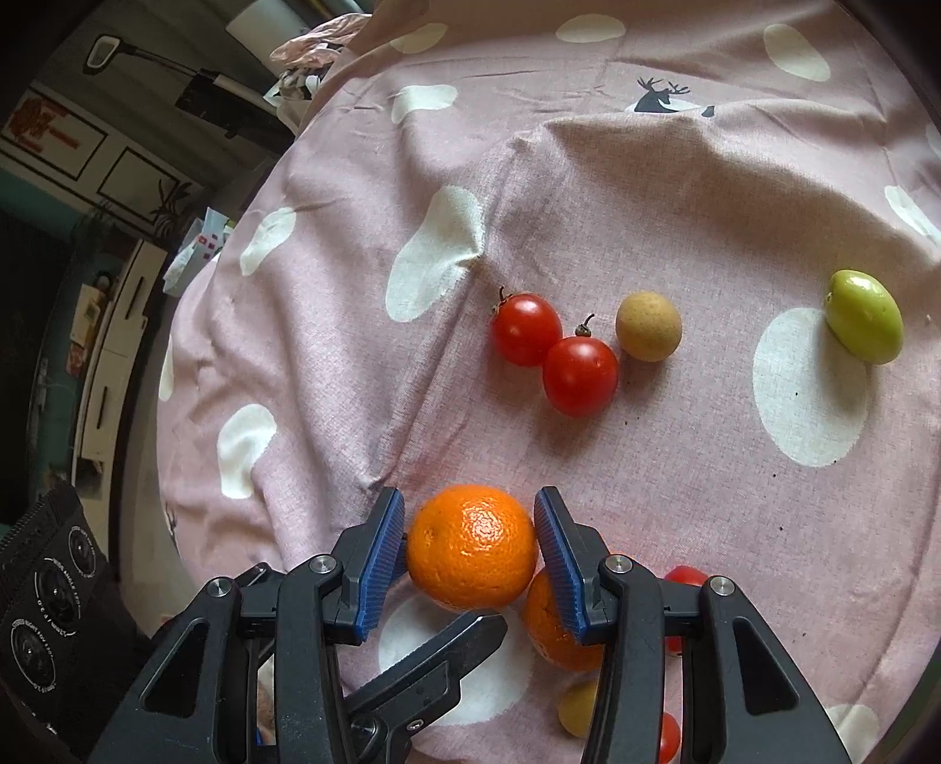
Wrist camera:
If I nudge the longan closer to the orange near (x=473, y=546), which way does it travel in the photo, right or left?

Left.

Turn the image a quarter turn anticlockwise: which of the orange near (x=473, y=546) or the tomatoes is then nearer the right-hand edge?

The orange.

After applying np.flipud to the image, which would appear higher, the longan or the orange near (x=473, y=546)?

The orange.

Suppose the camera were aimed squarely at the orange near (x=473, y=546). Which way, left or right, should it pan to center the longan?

Right.

